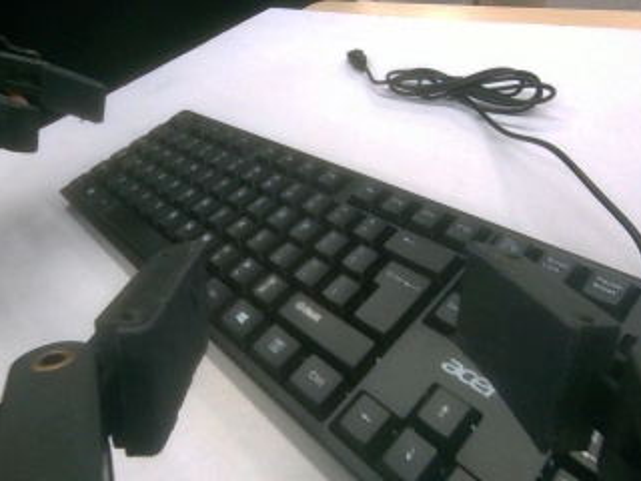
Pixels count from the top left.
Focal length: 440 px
By my estimate, pixel <263, 347> is one hundred eighty-three millimetres from the camera.
Measured point to point, pixel <165, 405> and pixel <159, 343> are eleven millimetres apart.
The z-distance from the camera to pixel <253, 325> is one hundred ninety-three millimetres.
When pixel <345, 323> and pixel <165, 405> are compared by distance to the camera, the closer is pixel <165, 405>.
By my estimate, pixel <575, 109> is three hundred millimetres from the camera.
The straight-line distance between pixel <211, 431> and pixel <575, 109> is two hundred ninety-nine millimetres.
